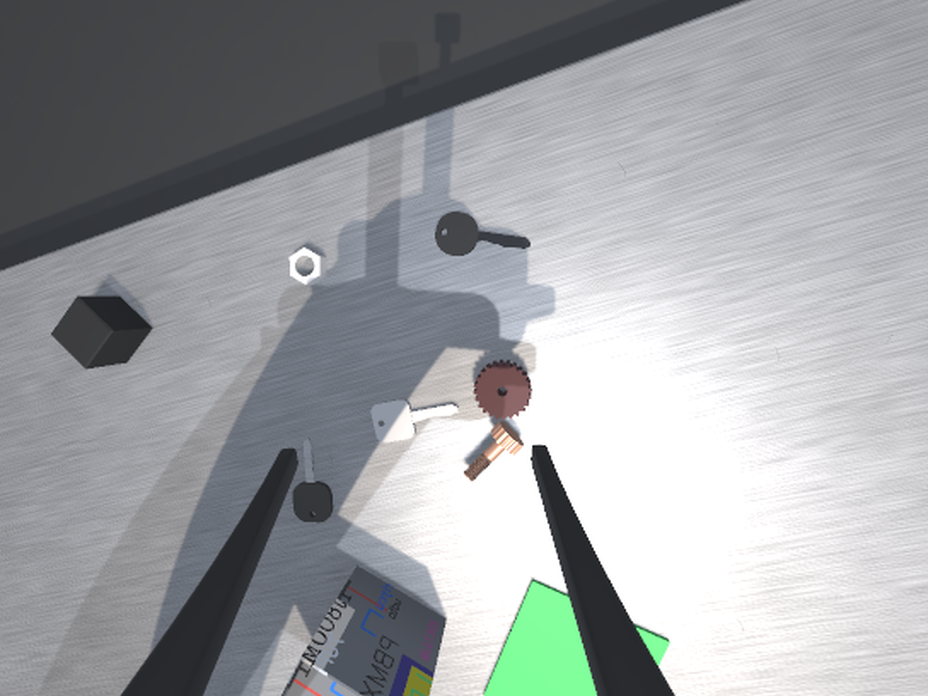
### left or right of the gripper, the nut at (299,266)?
left

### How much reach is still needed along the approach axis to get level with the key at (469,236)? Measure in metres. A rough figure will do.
0.12

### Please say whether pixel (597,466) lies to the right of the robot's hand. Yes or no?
Yes.

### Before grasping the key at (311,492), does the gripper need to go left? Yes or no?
Yes.

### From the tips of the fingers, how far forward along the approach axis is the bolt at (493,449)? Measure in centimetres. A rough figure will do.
7

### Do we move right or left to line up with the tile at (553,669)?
right

